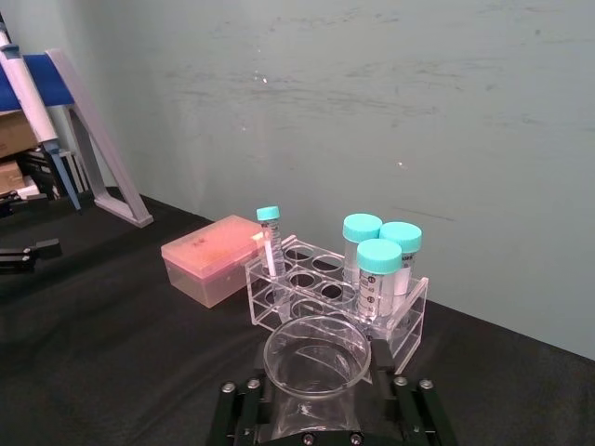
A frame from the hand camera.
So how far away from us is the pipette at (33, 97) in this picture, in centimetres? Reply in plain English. Seen from the camera, the pipette at (33, 97) lies at a depth of 47.6 centimetres.
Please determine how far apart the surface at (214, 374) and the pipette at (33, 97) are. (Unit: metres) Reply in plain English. The distance from the surface at (214, 374) to the pipette at (33, 97) is 0.432 metres.
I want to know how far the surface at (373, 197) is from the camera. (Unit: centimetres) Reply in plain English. In this image, the depth of the surface at (373, 197) is roughly 72.8 centimetres.
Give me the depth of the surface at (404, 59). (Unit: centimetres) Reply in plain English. Seen from the camera, the surface at (404, 59) lies at a depth of 58.9 centimetres.
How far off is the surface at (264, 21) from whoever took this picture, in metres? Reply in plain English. In camera coordinates, the surface at (264, 21) has a depth of 0.728 metres.
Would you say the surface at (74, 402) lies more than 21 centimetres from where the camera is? yes
